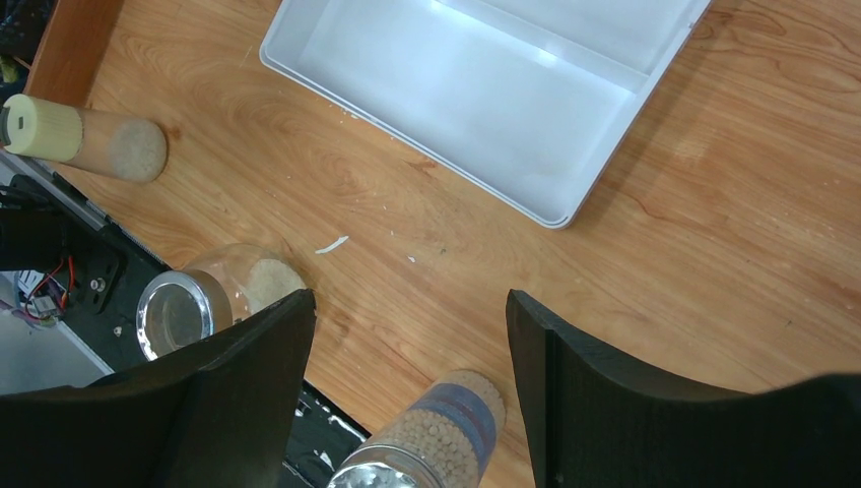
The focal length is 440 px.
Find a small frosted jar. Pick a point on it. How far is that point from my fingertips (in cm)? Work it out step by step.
Where the fingertips would meet: pixel (408, 299), depth ≈ 14.9 cm
Small frosted jar: pixel (106, 142), depth ≈ 37.7 cm
Ahead = object depth − fingertip depth = 37.7 − 14.9 = 22.8 cm
Right of the fingertips ≈ -27.4 cm
Down from the fingertips ≈ -10.6 cm
Total distance = √(ahead² + right² + down²) = √(22.8² + (-27.4)² + (-10.6)²) = 37.2 cm
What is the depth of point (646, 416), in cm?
5.4
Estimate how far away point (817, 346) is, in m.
0.25
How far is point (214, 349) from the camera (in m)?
0.09
